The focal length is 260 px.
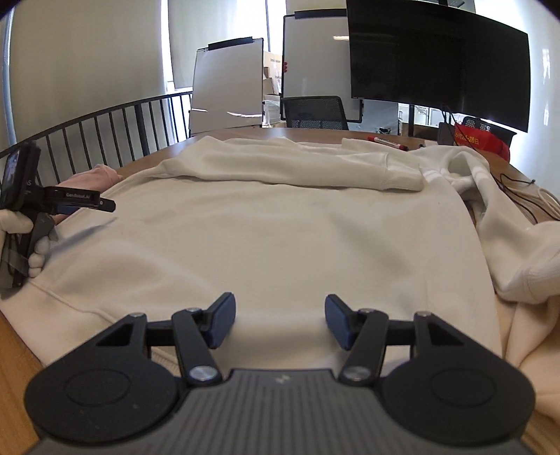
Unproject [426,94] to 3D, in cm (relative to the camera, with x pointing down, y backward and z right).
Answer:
(-88.5, -119.8, 84.6)

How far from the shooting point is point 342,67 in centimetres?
136.3

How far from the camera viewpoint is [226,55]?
147.0 centimetres

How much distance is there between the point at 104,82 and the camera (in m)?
1.119

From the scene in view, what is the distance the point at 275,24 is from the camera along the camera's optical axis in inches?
96.31

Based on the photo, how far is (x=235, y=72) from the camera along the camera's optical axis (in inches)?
59.61

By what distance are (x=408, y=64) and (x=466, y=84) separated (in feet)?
1.249

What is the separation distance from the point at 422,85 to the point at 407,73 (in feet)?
0.380

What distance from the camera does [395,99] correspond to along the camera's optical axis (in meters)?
1.288

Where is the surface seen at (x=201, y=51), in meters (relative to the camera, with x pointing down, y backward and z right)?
(-1.412, -1.478, -0.602)

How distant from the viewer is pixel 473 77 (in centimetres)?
100.5

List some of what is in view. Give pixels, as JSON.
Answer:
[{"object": "cream sweatshirt", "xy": [280, 228]}]

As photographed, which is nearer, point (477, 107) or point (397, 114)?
point (477, 107)

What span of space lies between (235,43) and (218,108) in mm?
529

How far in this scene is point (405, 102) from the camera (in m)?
1.275

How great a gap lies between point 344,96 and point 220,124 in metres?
0.865
